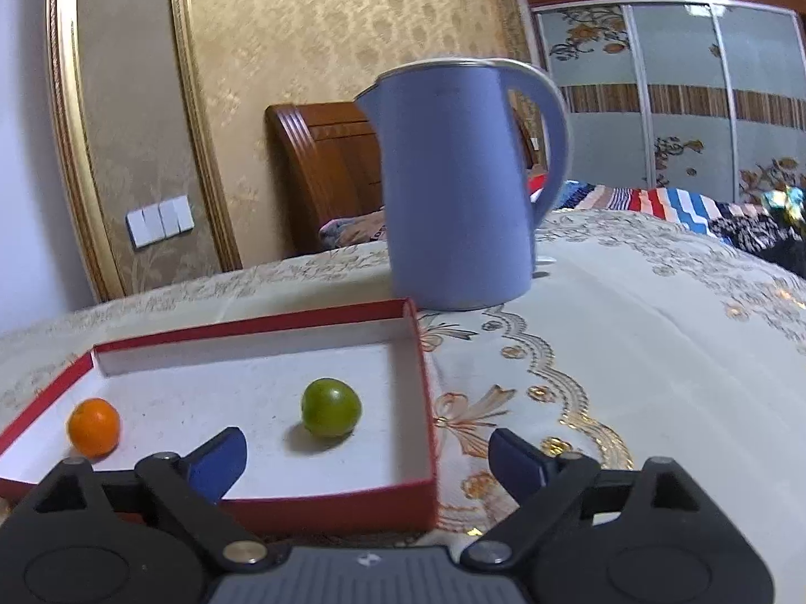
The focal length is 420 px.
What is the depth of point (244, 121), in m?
1.088
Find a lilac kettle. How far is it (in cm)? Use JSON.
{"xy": [461, 213], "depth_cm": 34.7}
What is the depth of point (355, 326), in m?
0.325
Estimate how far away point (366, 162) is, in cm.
133.4
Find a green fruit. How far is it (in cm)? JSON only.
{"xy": [330, 404], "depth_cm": 22.2}
